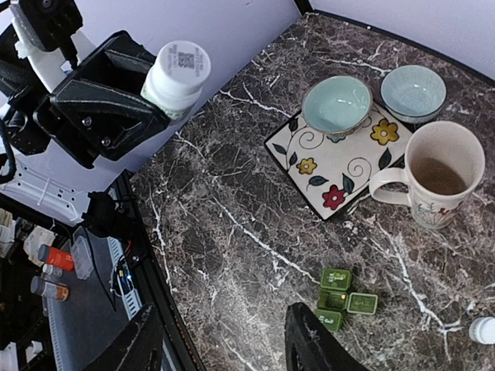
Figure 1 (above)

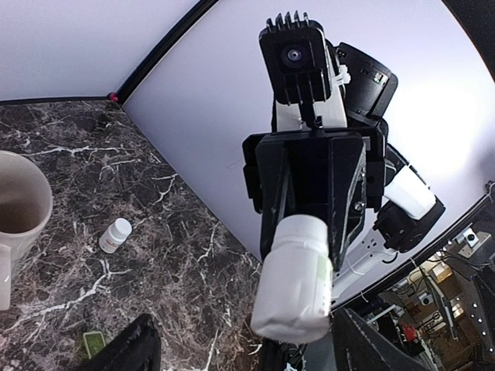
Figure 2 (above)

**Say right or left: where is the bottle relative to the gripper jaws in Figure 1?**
left

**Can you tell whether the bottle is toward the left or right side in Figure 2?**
left

